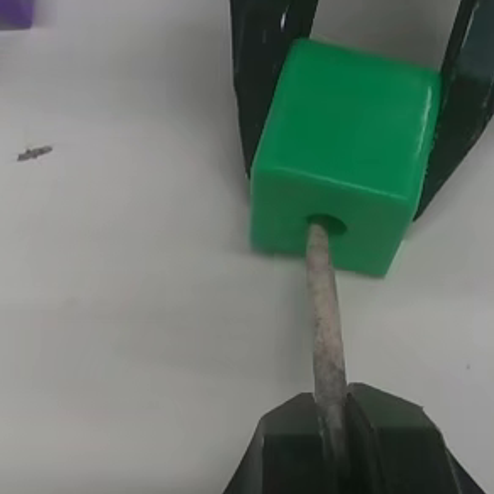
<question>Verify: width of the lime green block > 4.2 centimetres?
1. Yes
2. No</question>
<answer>2</answer>
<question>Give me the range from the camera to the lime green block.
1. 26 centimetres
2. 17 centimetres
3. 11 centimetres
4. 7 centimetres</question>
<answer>3</answer>
